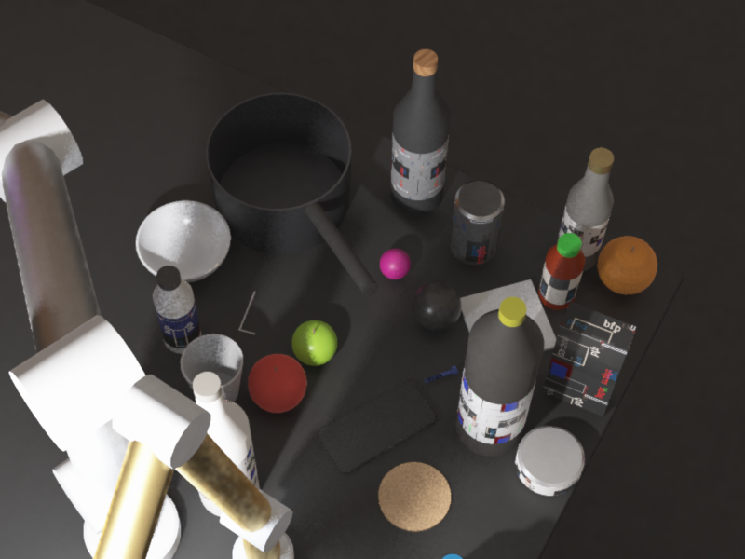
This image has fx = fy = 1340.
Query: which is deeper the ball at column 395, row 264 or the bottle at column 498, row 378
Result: ball
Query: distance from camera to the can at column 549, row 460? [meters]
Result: 1.69
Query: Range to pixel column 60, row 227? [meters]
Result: 1.39
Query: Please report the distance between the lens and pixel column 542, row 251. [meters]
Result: 1.89
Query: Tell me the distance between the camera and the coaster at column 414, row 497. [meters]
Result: 1.70
